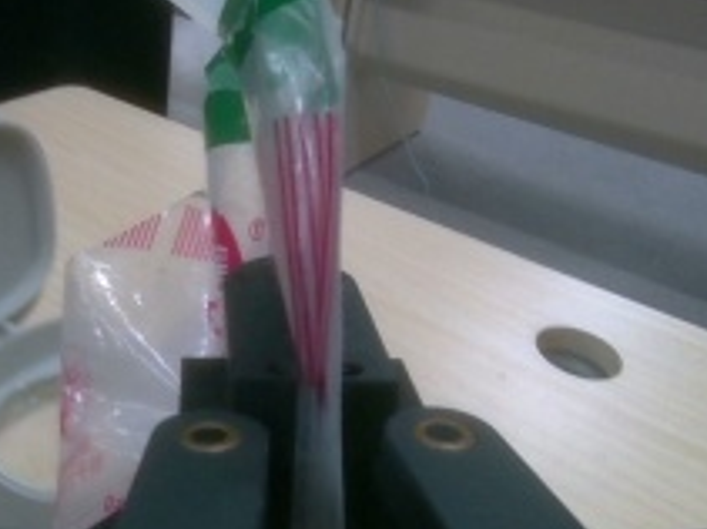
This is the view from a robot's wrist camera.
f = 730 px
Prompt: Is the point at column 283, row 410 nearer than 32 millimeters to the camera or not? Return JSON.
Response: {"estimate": false}

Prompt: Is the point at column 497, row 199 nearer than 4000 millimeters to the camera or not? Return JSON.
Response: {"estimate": true}

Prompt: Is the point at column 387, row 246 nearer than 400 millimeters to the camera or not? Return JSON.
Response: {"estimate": false}

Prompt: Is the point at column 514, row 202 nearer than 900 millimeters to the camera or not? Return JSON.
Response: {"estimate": false}

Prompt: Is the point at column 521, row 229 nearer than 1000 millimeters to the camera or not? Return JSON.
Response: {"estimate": false}

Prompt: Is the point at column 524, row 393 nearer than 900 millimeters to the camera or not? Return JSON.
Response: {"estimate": true}

